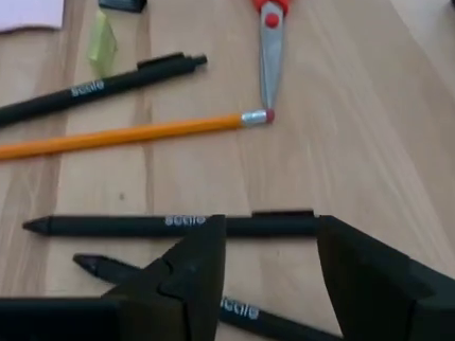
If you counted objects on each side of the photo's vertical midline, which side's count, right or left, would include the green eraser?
left
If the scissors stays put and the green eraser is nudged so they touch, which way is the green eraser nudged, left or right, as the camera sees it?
right
